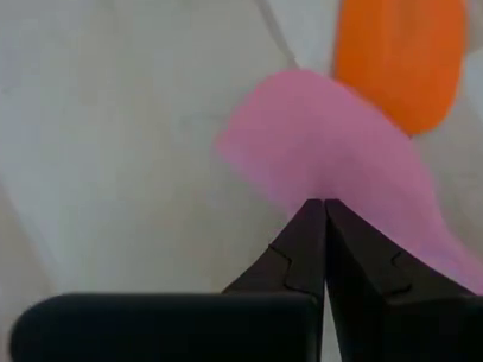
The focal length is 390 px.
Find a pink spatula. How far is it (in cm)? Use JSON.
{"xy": [312, 144], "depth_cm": 10.7}
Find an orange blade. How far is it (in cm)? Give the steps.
Location: (401, 29)
Edge pixels: (338, 25), (466, 39)
Span in pixels = √((466 - 338)² + (39 - 25)²) = 129 px
Actual span ≈ 3.6 cm
Distance from the camera = focal length × actual span / span in pixels = 390 × 3.6 / 129 = 10.9 cm
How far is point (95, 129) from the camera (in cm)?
11.0
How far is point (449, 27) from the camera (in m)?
0.108
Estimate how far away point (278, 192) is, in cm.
10.7
